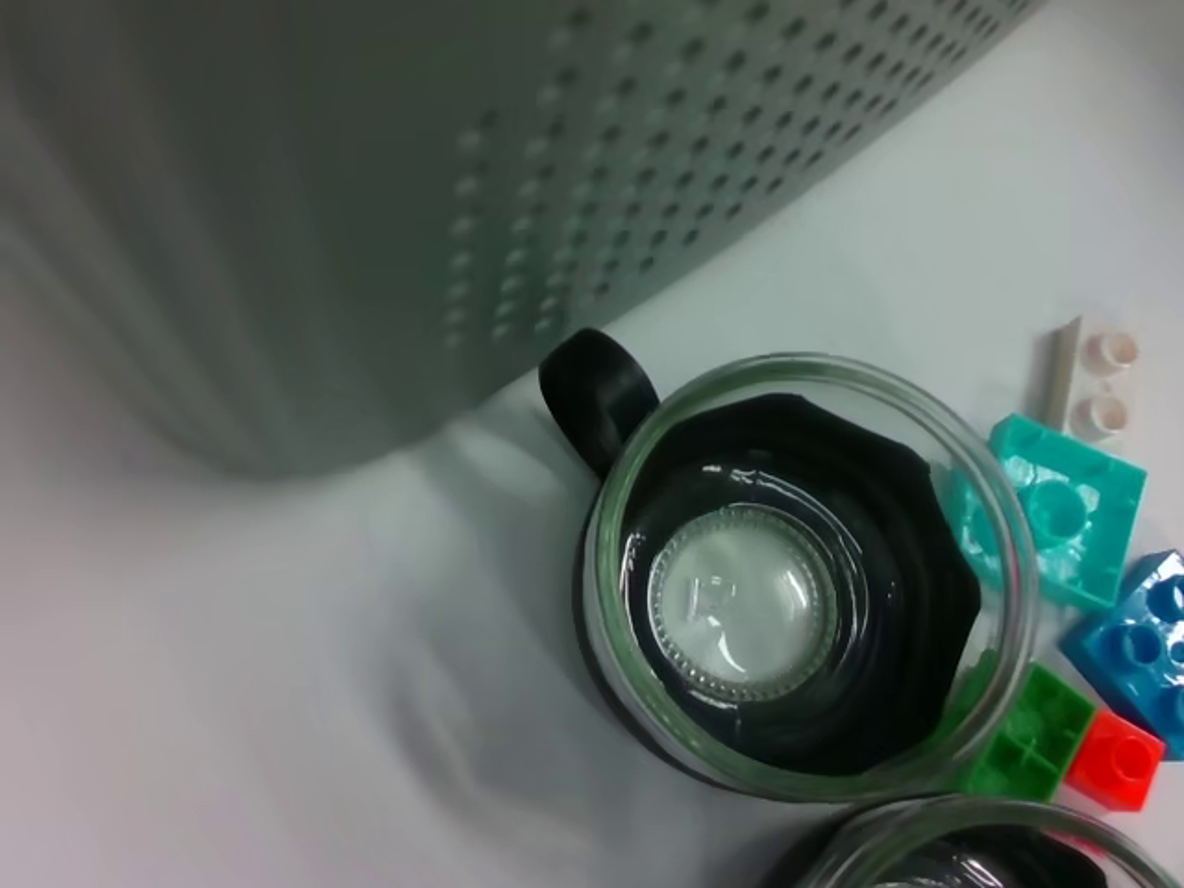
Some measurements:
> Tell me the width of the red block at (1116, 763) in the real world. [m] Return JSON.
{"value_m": 0.015}
